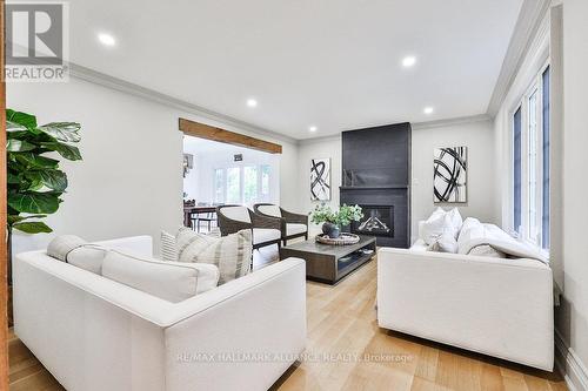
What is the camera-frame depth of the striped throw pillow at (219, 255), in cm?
130.3
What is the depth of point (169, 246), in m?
1.611
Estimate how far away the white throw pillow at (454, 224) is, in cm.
299.9
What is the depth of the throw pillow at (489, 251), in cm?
166.6
